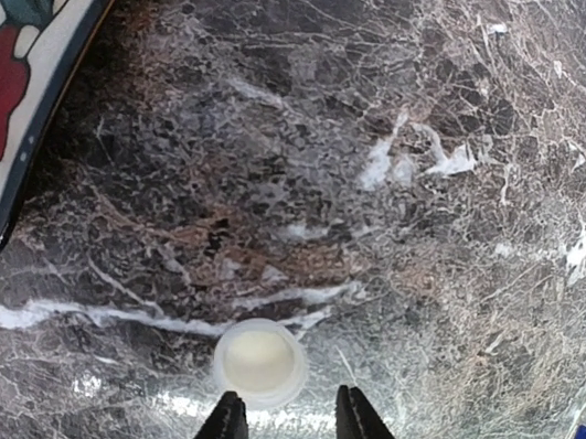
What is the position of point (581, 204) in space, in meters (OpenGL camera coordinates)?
(0.130, 0.005, -0.137)

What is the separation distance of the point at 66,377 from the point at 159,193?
0.07 m

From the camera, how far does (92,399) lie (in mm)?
103

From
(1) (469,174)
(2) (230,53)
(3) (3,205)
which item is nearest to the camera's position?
(3) (3,205)

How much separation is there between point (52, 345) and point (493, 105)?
16.8 centimetres

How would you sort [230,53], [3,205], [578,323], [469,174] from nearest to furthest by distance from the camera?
[3,205], [230,53], [469,174], [578,323]

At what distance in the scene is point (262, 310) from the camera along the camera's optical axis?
11.0cm

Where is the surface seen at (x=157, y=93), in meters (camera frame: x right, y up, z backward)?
(-0.037, 0.034, -0.094)

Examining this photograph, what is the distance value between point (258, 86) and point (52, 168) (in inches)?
2.47

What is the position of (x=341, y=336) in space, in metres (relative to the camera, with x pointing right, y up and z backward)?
(0.016, -0.038, -0.118)

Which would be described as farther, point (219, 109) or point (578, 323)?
point (578, 323)

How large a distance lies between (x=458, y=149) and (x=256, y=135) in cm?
6.7

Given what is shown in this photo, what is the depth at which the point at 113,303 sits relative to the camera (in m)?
0.10

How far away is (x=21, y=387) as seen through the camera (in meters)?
0.10

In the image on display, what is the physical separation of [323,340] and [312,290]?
0.059ft

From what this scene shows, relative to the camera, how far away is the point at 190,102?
0.316 ft

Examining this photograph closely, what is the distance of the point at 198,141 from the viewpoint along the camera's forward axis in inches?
3.89

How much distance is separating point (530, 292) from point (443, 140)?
0.08m

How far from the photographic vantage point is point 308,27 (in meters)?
0.10

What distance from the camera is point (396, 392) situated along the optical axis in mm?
127

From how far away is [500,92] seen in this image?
11.8 cm

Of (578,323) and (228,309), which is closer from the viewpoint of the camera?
(228,309)

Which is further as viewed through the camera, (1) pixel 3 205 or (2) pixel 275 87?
(2) pixel 275 87
